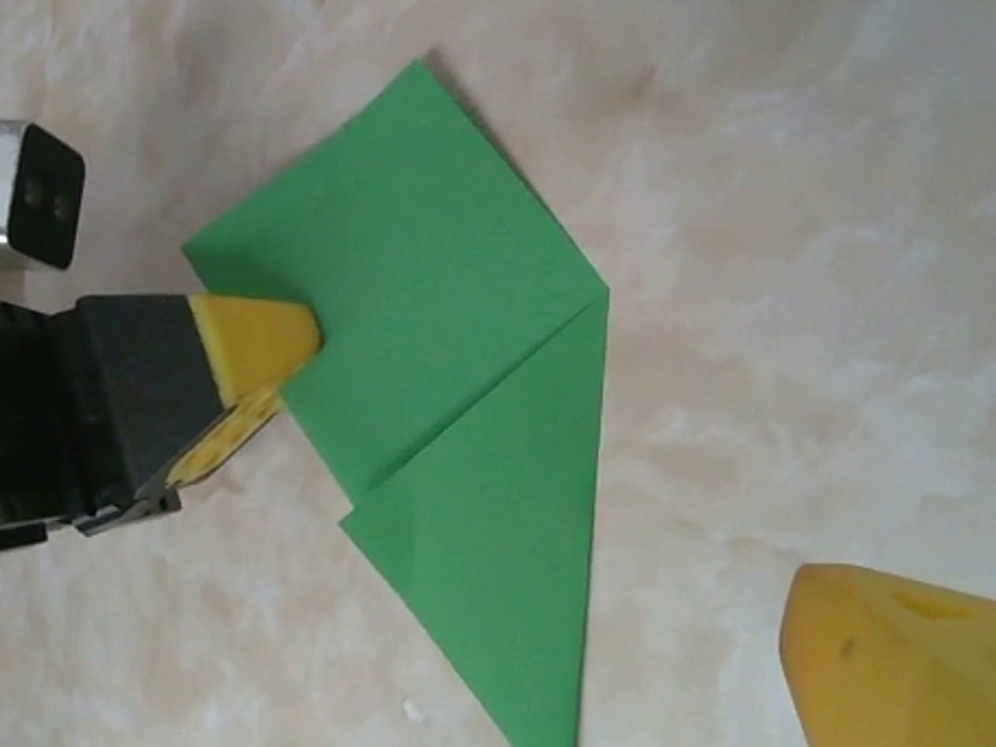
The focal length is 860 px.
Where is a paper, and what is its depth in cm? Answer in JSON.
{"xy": [479, 531], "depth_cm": 23.7}
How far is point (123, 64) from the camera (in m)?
0.427
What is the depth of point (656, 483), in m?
0.212
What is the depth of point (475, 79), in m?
0.265
